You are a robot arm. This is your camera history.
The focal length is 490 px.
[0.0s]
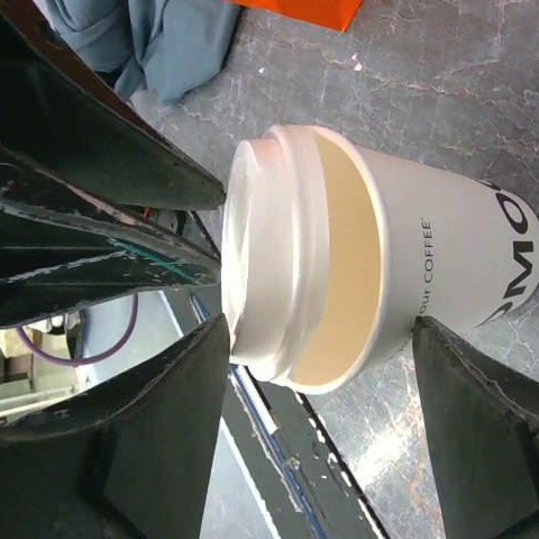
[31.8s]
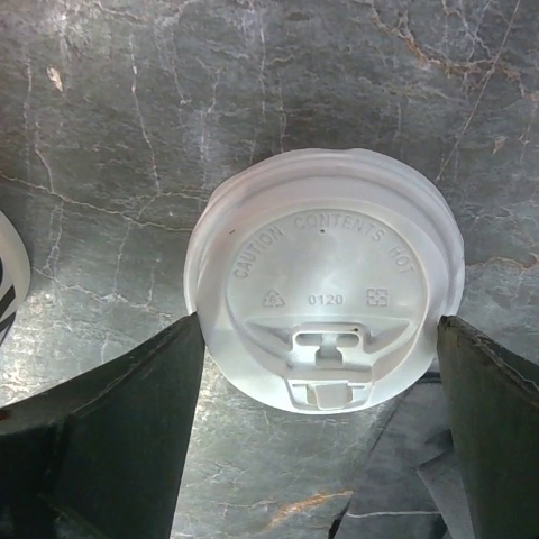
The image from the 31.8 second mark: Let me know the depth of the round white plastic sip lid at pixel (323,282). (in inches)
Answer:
5.4 inches
